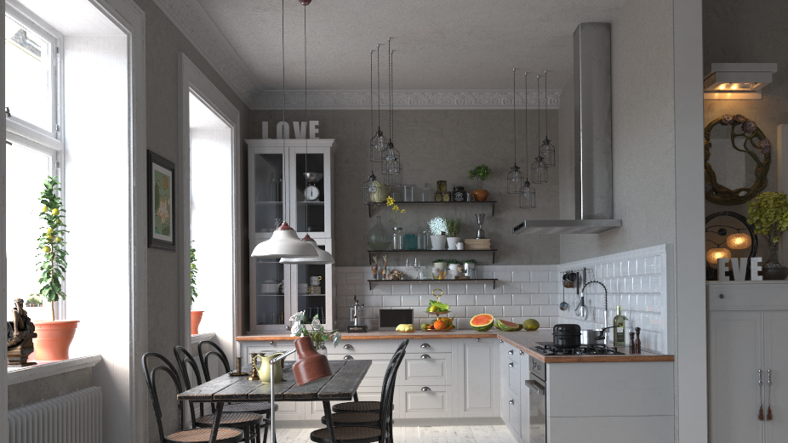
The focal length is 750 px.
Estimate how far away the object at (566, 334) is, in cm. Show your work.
Endpoints: (552, 336), (580, 336)
True span ≈ 17.2 cm
Span in pixels = 580 − 552 = 28 px
Depth = focal length × true span ÷ span in pixels = 750 × 17.2 ÷ 28 = 460.7 cm
